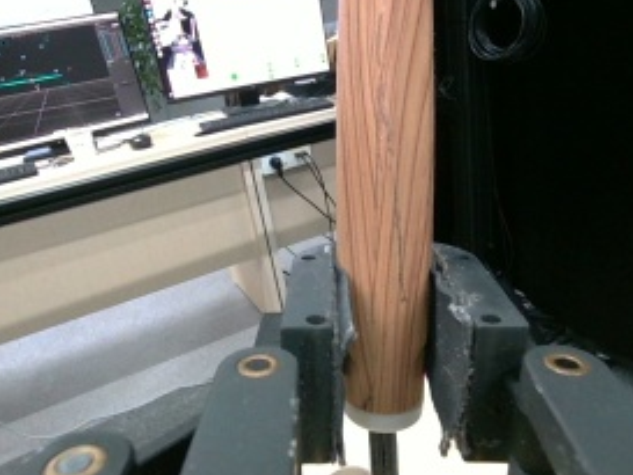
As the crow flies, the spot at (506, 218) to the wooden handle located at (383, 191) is one hundred fifty-nine centimetres.
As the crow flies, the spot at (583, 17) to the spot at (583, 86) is sixteen centimetres.
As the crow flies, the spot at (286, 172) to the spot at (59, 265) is seventy-nine centimetres.
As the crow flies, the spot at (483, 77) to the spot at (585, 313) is seventy-three centimetres.
